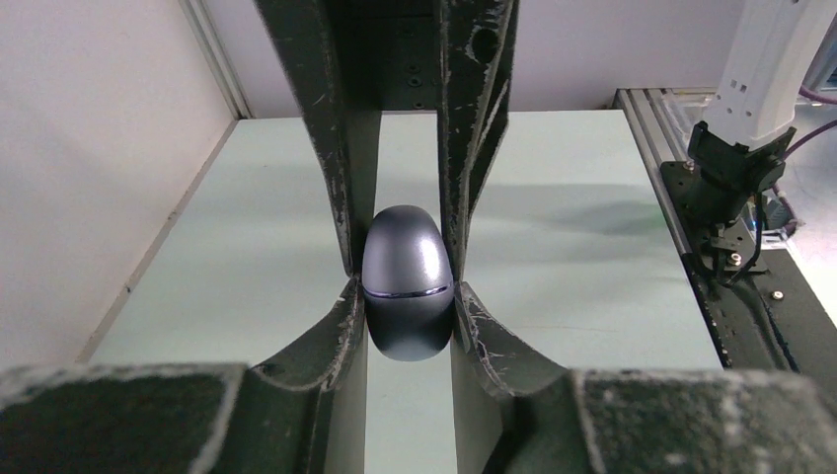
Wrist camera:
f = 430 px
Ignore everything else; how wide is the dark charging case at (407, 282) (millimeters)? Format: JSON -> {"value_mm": 29}
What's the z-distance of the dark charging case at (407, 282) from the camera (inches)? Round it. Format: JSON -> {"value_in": 5}
